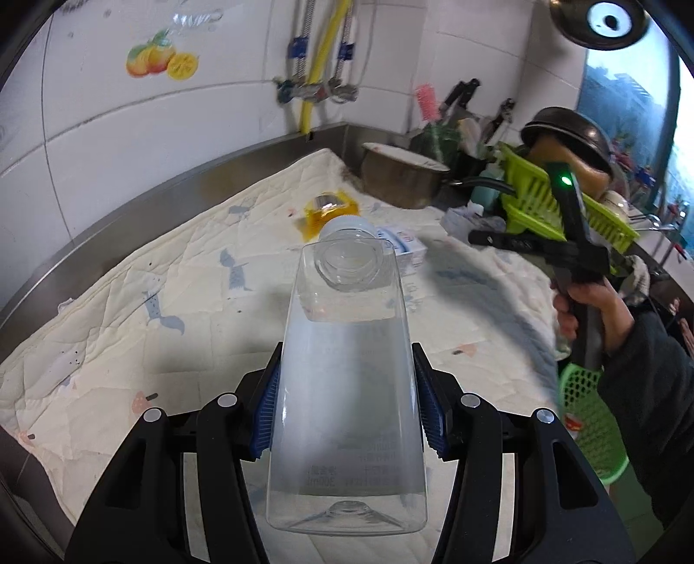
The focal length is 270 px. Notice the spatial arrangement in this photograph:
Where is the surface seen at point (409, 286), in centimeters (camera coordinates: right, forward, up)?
(7.7, 34.0, -0.8)

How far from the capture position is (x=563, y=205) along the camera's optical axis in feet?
0.613

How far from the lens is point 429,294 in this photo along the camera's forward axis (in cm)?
33.2

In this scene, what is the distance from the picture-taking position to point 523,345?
28.6cm

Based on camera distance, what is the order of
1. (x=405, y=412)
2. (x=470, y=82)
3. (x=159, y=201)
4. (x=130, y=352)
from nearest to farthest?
(x=405, y=412) → (x=130, y=352) → (x=159, y=201) → (x=470, y=82)

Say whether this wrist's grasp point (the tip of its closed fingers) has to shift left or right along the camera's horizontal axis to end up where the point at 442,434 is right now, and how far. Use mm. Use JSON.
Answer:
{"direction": "right", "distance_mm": 28}

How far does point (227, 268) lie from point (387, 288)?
0.256 metres

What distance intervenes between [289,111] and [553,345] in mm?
583

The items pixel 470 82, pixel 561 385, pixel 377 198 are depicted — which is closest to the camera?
pixel 561 385

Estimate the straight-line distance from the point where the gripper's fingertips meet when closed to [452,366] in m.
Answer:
0.174

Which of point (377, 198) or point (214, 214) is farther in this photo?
point (377, 198)

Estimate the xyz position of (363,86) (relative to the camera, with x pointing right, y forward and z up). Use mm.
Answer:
(34, 534, 480)

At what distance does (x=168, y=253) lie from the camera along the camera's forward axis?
0.263 meters

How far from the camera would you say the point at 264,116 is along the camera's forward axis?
36.2 centimetres

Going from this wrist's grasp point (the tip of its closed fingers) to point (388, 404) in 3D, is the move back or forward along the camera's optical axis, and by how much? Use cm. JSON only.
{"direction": "back", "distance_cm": 4.1}

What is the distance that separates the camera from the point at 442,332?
0.289 m

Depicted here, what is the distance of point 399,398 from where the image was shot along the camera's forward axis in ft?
0.297

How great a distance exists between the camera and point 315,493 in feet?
0.221

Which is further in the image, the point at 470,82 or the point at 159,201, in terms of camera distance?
the point at 470,82

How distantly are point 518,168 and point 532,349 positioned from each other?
0.387 meters

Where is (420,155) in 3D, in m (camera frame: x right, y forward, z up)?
(0.183, 0.620, 0.323)

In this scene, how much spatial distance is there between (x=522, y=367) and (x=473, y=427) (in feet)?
0.876

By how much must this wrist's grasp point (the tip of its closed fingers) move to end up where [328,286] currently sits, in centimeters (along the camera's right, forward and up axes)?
(-1.0, 0.0, 3.2)

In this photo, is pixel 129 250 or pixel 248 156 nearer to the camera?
pixel 129 250

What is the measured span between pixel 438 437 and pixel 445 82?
34.98 inches

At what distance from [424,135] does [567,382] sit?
2.096 feet

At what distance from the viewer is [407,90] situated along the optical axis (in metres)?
0.509
